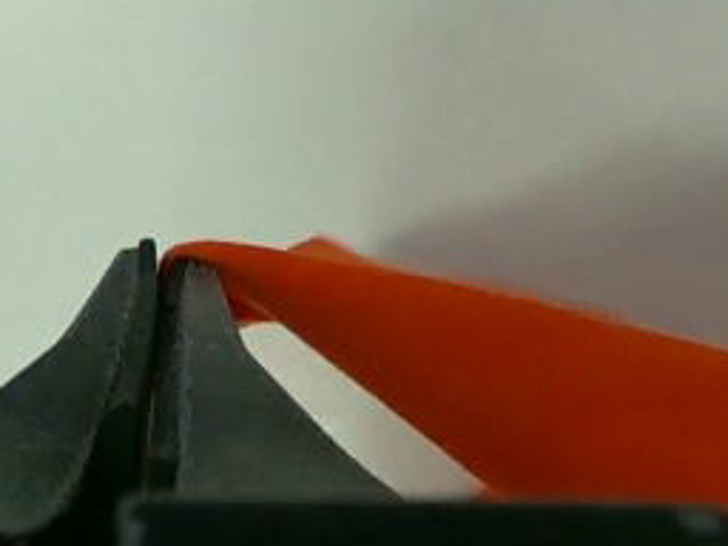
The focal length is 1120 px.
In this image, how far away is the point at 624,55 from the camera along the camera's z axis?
1.017 ft

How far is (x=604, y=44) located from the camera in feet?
1.02

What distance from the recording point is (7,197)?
32.1 cm

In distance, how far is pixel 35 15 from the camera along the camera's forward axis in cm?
32.4

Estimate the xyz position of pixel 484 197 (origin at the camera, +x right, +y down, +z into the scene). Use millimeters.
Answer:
(32, -21, 310)

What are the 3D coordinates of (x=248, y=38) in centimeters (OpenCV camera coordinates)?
(-3.4, -6.8, 31.9)

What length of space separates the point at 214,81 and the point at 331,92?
0.03m

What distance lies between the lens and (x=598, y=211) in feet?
1.01

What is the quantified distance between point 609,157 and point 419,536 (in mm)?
284

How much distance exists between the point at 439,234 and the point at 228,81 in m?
0.07

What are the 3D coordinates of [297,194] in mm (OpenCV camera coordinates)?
(-19, -22, 315)

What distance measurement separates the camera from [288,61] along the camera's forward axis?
12.49 inches

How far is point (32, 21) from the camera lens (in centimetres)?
32.4

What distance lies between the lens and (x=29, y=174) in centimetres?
32.1

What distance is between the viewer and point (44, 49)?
323 mm

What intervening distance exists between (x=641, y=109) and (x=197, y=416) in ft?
0.79

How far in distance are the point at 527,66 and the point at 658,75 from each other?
1.35 inches
